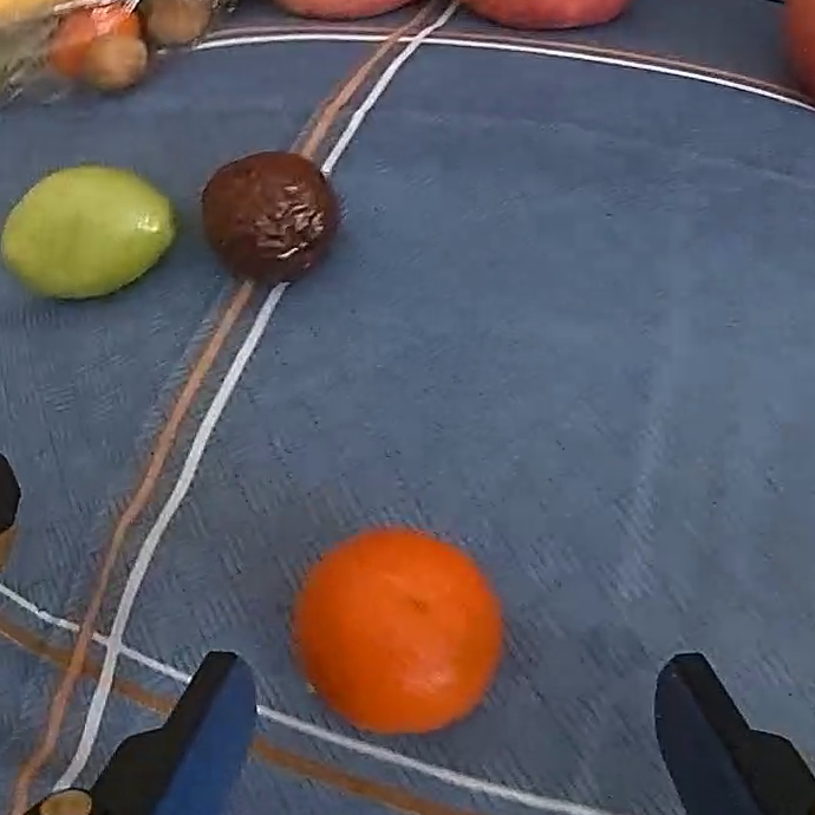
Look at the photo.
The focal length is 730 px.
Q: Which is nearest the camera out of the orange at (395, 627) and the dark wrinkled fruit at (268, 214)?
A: I'd say the orange.
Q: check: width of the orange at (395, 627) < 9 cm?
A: yes
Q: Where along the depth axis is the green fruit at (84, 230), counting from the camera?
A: 7 in.
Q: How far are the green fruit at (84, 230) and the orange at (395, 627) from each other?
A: Roughly 5 in.
